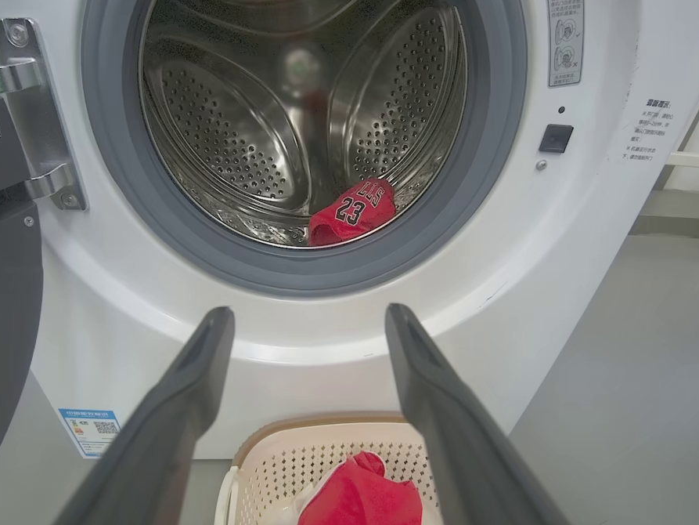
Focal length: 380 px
viewer distance to the spot at pixel (x=99, y=150): 0.286 m.
deeper object, the spot at pixel (x=55, y=456) vs the spot at pixel (x=686, y=206): The spot at pixel (x=686, y=206).
farther target (the spot at pixel (x=460, y=194), the spot at pixel (x=125, y=86)): The spot at pixel (x=460, y=194).
sensor-to-spot at pixel (x=189, y=315) distance: 0.387 m.
the spot at pixel (x=410, y=514) depth (from camera): 0.403 m.
3D dist the spot at pixel (x=99, y=150) to the spot at pixel (x=410, y=514): 0.460 m.
